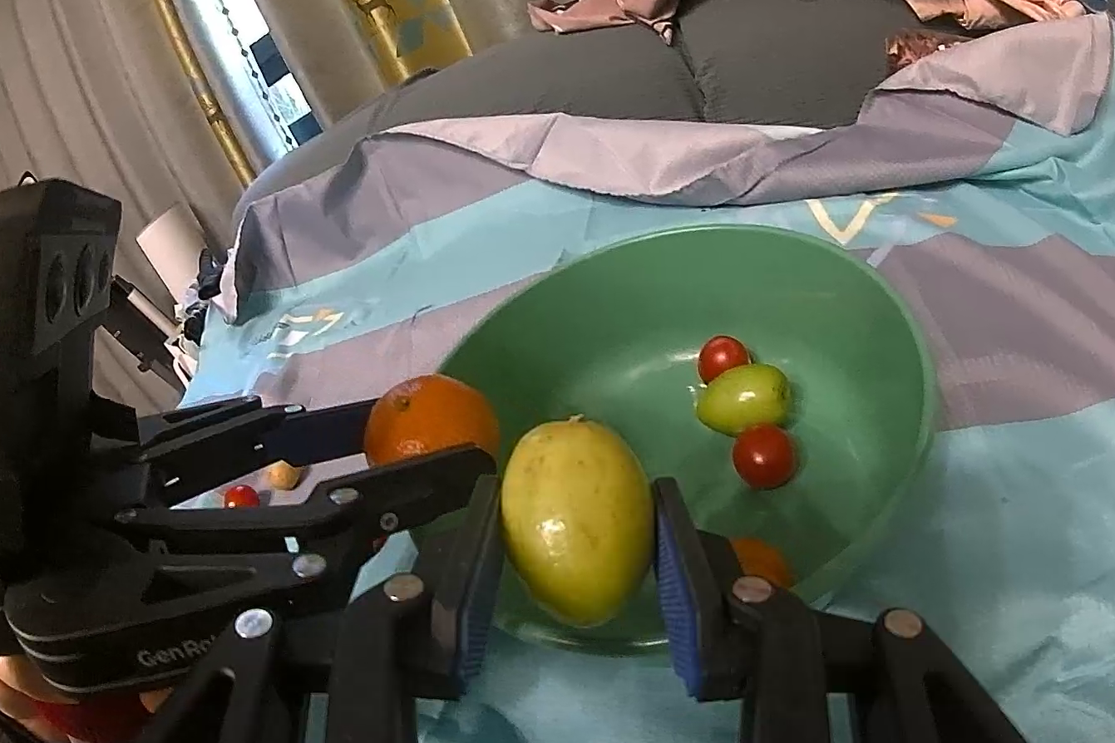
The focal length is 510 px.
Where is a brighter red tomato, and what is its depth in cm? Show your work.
Location: (720, 355)
Opposite edges: (697, 367), (743, 344)
Span in pixels = √((743 - 697)² + (367 - 344)²) = 51 px
Physical span ≈ 2.6 cm
Distance from the camera = focal length · physical span / span in pixels = 510 · 2.6 / 51 = 26.0 cm
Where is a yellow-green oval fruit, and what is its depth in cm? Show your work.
Location: (577, 501)
Opposite edges: (504, 531), (653, 513)
Span in pixels = √((653 - 504)² + (531 - 513)²) = 150 px
Physical span ≈ 3.1 cm
Distance from the camera = focal length · physical span / span in pixels = 510 · 3.1 / 150 = 10.5 cm
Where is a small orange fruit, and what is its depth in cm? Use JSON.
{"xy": [424, 415], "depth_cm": 14.7}
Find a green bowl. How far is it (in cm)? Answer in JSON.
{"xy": [604, 340], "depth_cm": 28.0}
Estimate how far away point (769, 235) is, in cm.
22.4
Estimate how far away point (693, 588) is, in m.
0.079
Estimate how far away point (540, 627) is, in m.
0.122
